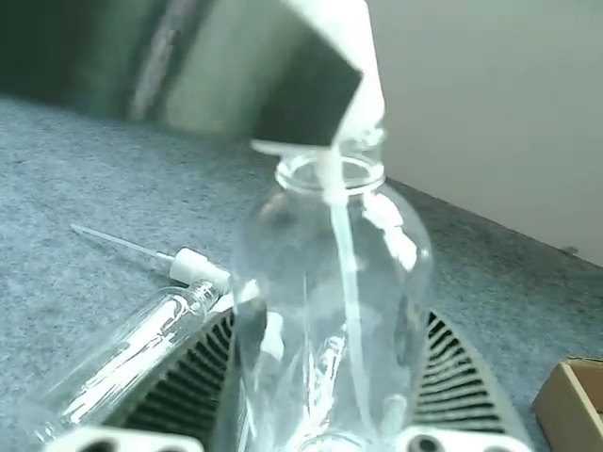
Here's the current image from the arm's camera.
Query: What is the distance between the spot at pixel x=251, y=157 and the spot at pixel x=52, y=375, measured point to point in cm?
Result: 31.1
Query: What's the z-distance of the spot at pixel x=578, y=214 from the camera in cm?
Result: 41.2
Query: what's the real distance the spot at pixel x=542, y=349 to the spot at pixel x=129, y=307
Give it in cm.
Result: 28.7
Query: How far off is the spot at pixel x=84, y=381 from whoever took this picture in cm?
Result: 22.3
Query: What's the camera depth reading for the spot at pixel x=129, y=307 in cm?
Result: 27.4
